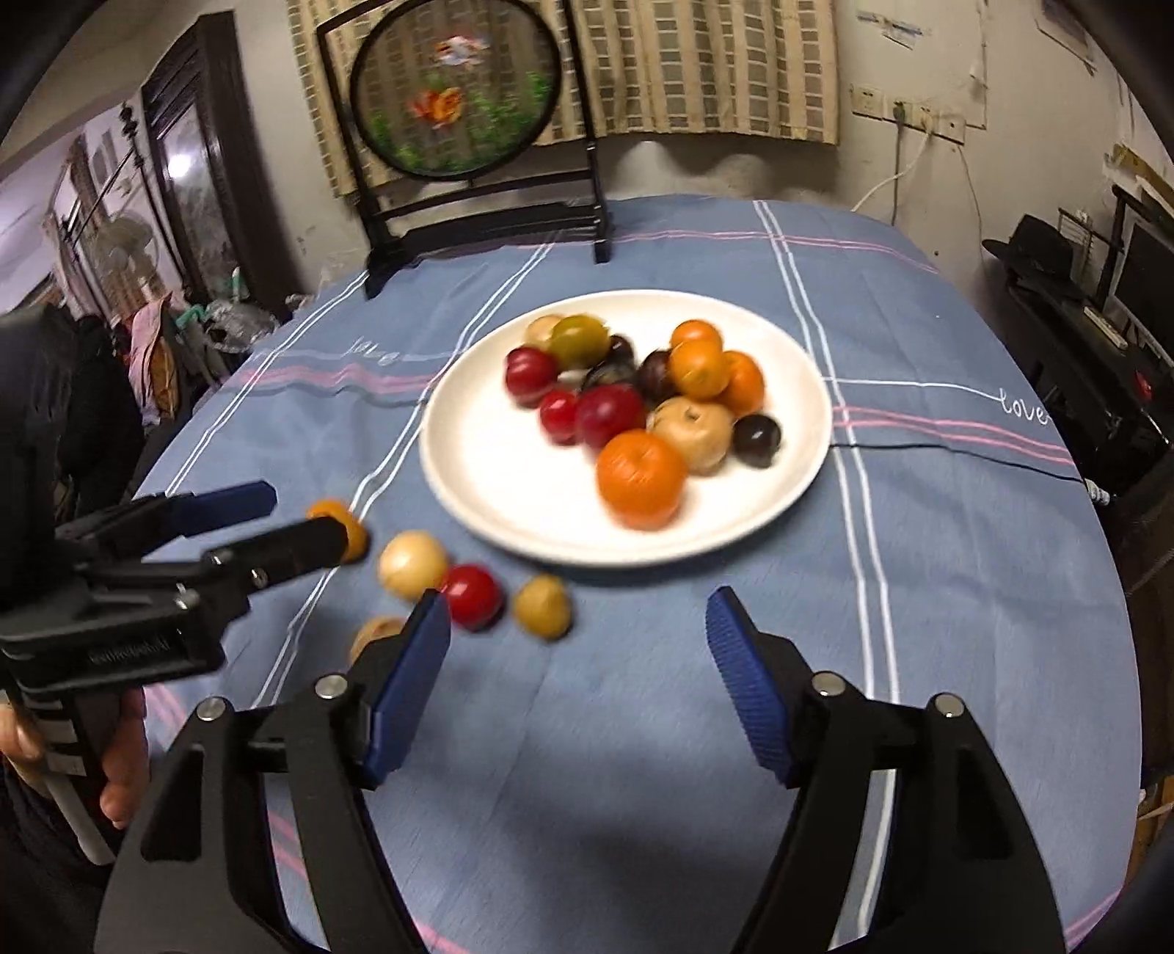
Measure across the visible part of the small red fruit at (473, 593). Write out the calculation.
True size ≈ 3.2 cm
Endpoints: (462, 564), (486, 626)
Apparent size = √((486 - 462)² + (626 - 564)²) = 66 px
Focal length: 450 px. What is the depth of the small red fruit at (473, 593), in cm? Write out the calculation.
Depth = focal length · true size / apparent size = 450 · 3.2 / 66 = 21.8 cm
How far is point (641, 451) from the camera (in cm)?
21.5
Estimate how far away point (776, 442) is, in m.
0.236
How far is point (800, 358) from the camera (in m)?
0.268
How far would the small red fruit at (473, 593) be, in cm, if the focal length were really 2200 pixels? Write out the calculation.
Depth = focal length · true size / apparent size = 2200 · 3.2 / 66 = 106.7 cm
